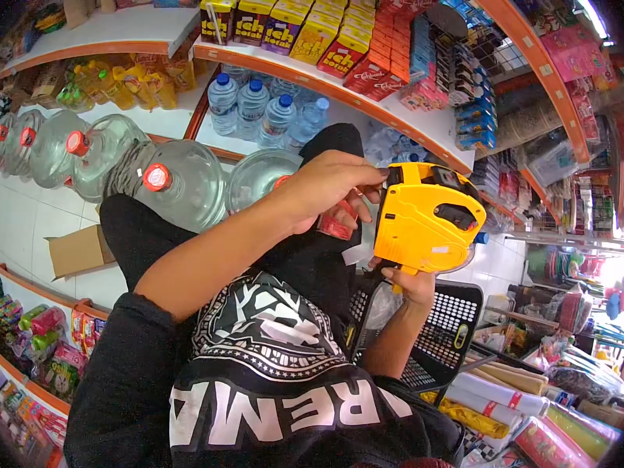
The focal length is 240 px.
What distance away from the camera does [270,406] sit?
6.56 inches

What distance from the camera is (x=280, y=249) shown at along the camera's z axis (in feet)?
1.305

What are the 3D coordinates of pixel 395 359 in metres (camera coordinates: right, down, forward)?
(0.146, 0.216, 0.356)

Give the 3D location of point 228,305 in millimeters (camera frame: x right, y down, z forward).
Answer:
(-120, 104, 321)

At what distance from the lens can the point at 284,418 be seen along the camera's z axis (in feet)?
0.512

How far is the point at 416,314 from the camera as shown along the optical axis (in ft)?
1.161

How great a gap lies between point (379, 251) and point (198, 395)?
0.811 feet

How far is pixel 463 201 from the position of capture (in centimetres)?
20.1

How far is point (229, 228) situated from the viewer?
0.681 feet

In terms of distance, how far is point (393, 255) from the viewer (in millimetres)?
286

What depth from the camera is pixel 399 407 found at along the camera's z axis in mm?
190

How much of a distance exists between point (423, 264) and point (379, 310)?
1.938ft

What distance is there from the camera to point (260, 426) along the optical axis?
0.139 metres

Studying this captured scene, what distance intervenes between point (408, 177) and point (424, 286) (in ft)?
0.584

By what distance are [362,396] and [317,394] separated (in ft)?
0.174

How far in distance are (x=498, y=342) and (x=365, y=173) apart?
1.959 meters

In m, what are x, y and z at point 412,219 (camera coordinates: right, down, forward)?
(0.106, -0.015, 0.237)
